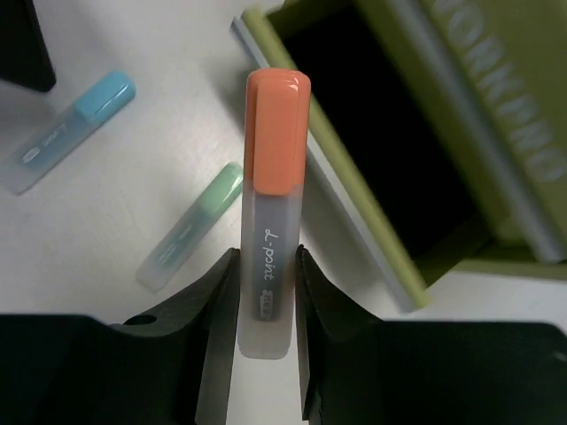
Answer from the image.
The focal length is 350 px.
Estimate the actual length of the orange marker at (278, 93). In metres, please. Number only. 0.114
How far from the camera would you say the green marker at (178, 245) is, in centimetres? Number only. 26.8
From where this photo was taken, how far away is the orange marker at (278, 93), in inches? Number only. 4.7
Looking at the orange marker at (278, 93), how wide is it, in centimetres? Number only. 2.2
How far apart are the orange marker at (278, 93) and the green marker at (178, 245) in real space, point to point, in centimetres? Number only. 18.1
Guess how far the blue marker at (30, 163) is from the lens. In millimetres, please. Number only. 246
